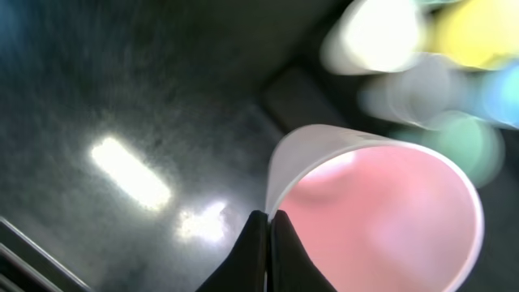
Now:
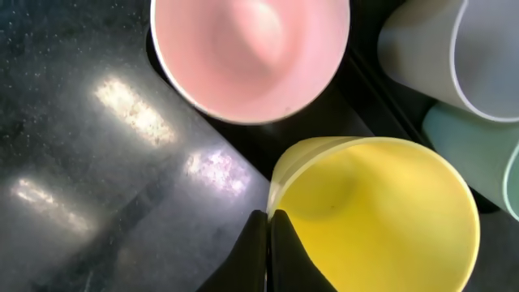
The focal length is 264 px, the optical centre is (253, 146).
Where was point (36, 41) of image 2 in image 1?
[177, 95]
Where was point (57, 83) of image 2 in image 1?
[184, 118]
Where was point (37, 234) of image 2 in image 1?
[153, 217]
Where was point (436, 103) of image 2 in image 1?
[396, 130]
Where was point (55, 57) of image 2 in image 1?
[185, 104]
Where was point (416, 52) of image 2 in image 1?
[381, 101]
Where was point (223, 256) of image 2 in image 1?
on the gripper
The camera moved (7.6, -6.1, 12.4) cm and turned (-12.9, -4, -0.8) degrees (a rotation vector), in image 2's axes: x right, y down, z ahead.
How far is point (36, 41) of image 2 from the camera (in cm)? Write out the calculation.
In image 1: (177, 95)
Lens distortion: small
With the camera's turn undone = (177, 95) rotated by (12.9, 4, 0.8) degrees = (193, 30)
Parallax in x = 193 - 36 = 157 px
Pixels from centre = 193 - 253 = -60 px
Depth = (focal length × move right - pixels from centre × move ahead) / parallax = (264 × 7.6 - (-60) × 12.4) / 157 = (2006.4 - (-744)) / 157 = 2750.4 / 157 = 17.5 cm
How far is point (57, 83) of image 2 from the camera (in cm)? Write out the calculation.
In image 1: (184, 118)
Lens distortion: small
With the camera's turn undone = (184, 118) rotated by (12.9, 4, 0.8) degrees = (201, 55)
Parallax in x = 201 - 57 = 144 px
Pixels from centre = 201 - 253 = -52 px
Depth = (focal length × move right - pixels from centre × move ahead) / parallax = (264 × 7.6 - (-52) × 12.4) / 144 = (2006.4 - (-644.8)) / 144 = 2651.2 / 144 = 18.4 cm
